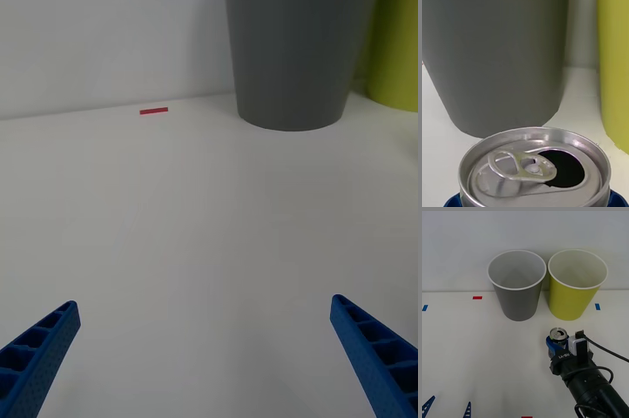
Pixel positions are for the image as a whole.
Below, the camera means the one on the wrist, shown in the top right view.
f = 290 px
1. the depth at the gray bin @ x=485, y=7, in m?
~0.237 m.
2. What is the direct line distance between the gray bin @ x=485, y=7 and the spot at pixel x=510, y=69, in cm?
~6.9 cm.
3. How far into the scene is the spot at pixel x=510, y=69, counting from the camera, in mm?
~287 mm.
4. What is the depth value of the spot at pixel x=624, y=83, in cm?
~26.1 cm.
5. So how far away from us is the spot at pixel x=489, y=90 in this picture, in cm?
~30.0 cm.
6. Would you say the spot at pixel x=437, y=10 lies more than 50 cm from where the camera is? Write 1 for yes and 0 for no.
0
